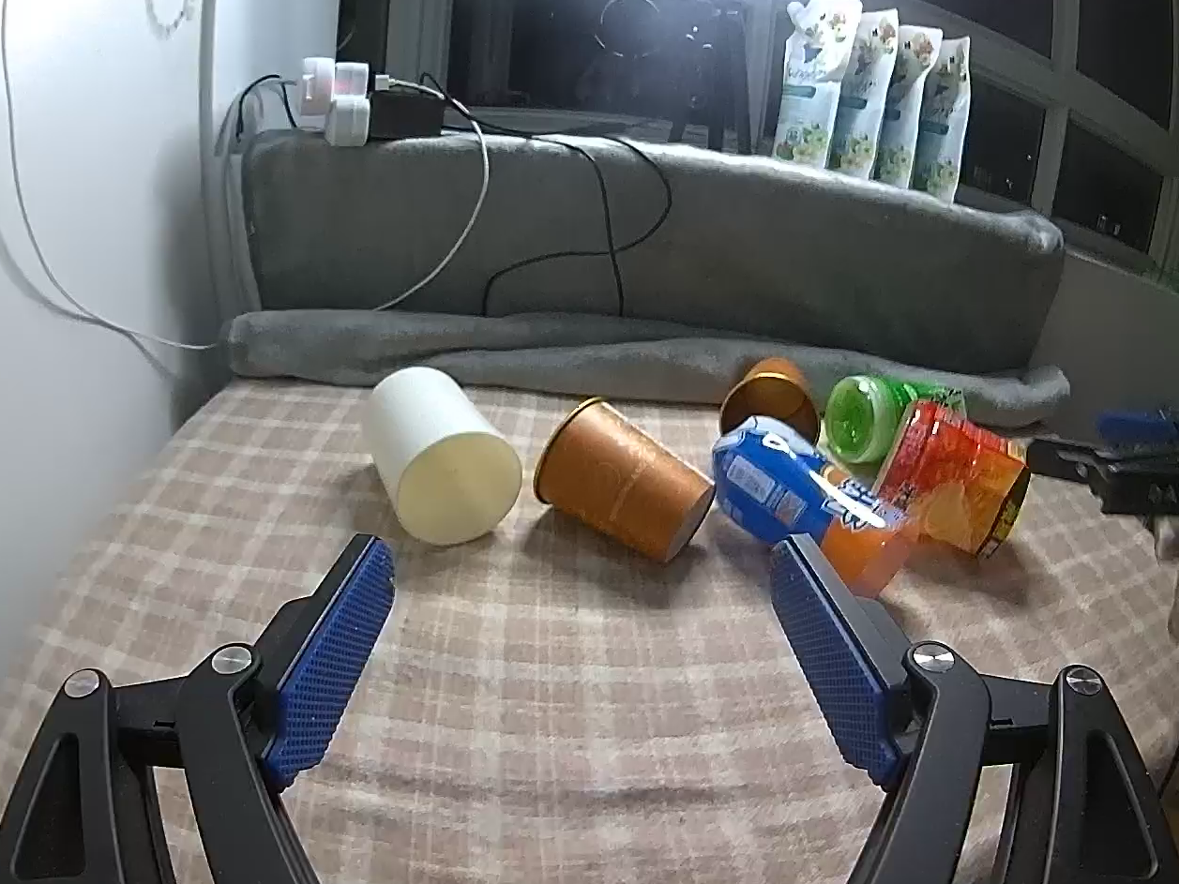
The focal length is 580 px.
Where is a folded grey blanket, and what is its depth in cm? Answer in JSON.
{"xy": [595, 355], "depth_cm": 46.3}
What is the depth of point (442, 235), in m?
0.464
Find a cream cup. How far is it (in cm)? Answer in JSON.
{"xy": [445, 468], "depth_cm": 28.7}
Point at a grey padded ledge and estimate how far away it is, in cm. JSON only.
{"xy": [688, 252], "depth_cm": 47.1}
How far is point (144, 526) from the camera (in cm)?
27.7
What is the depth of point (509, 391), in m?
0.468
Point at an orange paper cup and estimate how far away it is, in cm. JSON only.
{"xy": [623, 491], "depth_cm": 29.8}
